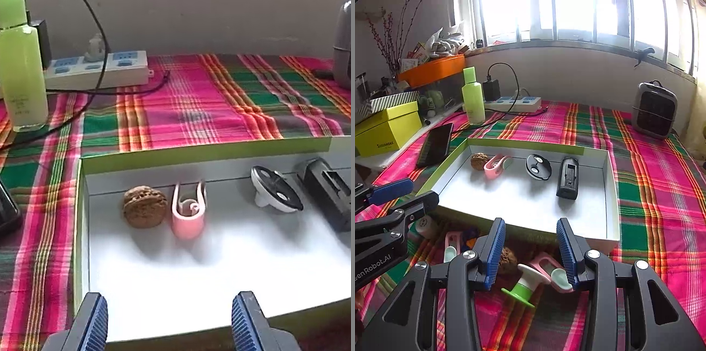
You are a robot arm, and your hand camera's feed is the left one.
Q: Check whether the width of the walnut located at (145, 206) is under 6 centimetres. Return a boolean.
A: true
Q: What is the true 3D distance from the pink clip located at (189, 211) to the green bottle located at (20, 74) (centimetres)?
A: 22.5 centimetres
